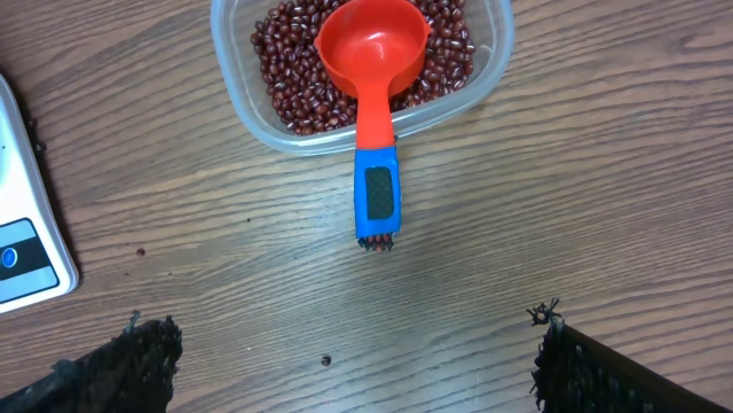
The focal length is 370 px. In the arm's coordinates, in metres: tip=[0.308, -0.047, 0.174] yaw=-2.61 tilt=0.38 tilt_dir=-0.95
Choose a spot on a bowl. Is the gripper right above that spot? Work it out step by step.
Bowl: pixel (230, 46)
Spot straight below the gripper: (373, 239)
Offset right in the image ≈ -0.079 m
Offset up in the image ≈ 0.117 m
Image right, in the arm's axes = (cos(yaw), sin(yaw)) = (cos(-2.61), sin(-2.61)) = (-0.862, -0.507)
Image up, in the arm's axes = (-sin(yaw), cos(yaw)) = (0.507, -0.862)
Move = offset right · image right + offset up · image up = -0.079 · (-0.862, -0.507) + 0.117 · (0.507, -0.862) = (0.127, -0.061) m
Goal = tip + move = (0.308, -0.047) + (0.127, -0.061) = (0.435, -0.108) m
Distance to move = √(0.127² + (-0.061)²) = 0.141 m
Lined up (within 0.02 m)? 0.141 ≥ 0.02, so no
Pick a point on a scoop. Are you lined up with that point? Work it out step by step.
Scoop: pixel (375, 30)
Spot straight below the gripper: (373, 239)
Offset right in the image ≈ 0.001 m
Offset up in the image ≈ 0.140 m
Image right, in the arm's axes = (cos(yaw), sin(yaw)) = (cos(-2.61), sin(-2.61)) = (-0.862, -0.507)
Image up, in the arm's axes = (-sin(yaw), cos(yaw)) = (0.507, -0.862)
Move = offset right · image right + offset up · image up = 0.001 · (-0.862, -0.507) + 0.140 · (0.507, -0.862) = (0.070, -0.121) m
Goal = tip + move = (0.308, -0.047) + (0.070, -0.121) = (0.378, -0.168) m
Distance to move = √(0.070² + (-0.121)²) = 0.140 m
Lined up (within 0.02 m)? 0.140 ≥ 0.02, so no
